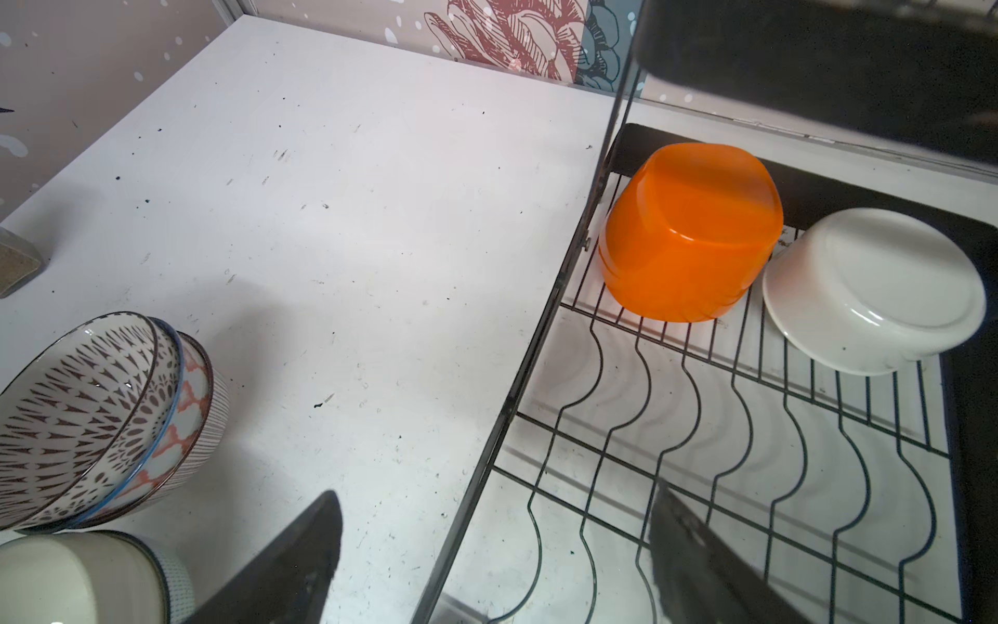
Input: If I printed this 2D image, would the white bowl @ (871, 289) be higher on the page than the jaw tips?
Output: Yes.
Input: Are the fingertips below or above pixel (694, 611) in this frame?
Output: In the frame, the fingertips are above pixel (694, 611).
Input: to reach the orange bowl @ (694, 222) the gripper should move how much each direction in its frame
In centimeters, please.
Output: Measured from the fingertips in the gripper frame, the orange bowl @ (694, 222) lies 12.6 centimetres right, 3.3 centimetres up and 15.5 centimetres forward.
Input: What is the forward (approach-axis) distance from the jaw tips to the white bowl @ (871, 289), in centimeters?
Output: Counting only the direction the gripper points, the white bowl @ (871, 289) is ahead of the jaw tips by 14.0 centimetres.
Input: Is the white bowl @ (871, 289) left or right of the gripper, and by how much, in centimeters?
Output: Seen from the wrist camera, the white bowl @ (871, 289) is offset from the fingertips by 24.2 centimetres right.
